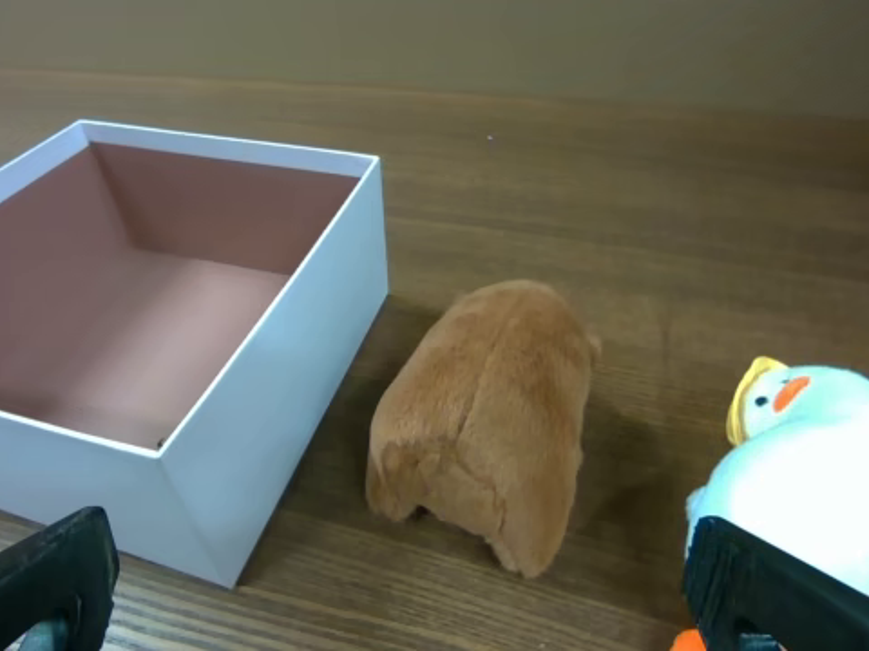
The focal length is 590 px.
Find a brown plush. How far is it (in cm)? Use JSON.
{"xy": [475, 451], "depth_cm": 19.6}
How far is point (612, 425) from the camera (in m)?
0.285
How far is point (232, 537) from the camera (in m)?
0.222
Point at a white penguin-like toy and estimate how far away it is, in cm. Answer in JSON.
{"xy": [857, 494], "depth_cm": 16.6}
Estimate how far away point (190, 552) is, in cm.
21.4
